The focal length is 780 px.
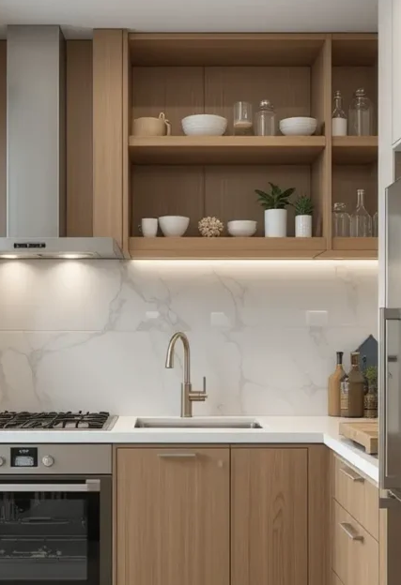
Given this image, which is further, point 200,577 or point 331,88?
point 331,88

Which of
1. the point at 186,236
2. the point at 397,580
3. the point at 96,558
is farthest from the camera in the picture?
the point at 186,236

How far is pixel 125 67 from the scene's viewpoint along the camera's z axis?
3.32 m

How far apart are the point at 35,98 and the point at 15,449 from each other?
1.47m

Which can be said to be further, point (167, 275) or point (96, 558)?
point (167, 275)

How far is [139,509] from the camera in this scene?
294 cm

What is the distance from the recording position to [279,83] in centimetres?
362

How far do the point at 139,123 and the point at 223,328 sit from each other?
3.27ft

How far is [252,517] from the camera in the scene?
116 inches

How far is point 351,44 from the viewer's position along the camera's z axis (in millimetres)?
3401

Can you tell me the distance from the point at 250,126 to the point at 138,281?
2.80 ft

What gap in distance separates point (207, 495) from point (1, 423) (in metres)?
0.88

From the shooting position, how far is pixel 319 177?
342 centimetres

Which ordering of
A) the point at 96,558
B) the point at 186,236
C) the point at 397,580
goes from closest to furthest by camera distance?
the point at 397,580 → the point at 96,558 → the point at 186,236

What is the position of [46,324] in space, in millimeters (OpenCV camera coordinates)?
(-712, 150, 3555)

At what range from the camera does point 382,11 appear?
8.93 feet

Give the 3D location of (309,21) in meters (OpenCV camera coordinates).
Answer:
(0.45, -1.11, 3.28)

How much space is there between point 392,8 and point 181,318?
1.61 metres

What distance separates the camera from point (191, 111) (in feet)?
11.8

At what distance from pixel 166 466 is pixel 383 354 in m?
1.14

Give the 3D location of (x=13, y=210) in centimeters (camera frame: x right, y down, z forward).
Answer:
(-79, -35, 327)

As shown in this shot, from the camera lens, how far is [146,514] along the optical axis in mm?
2938
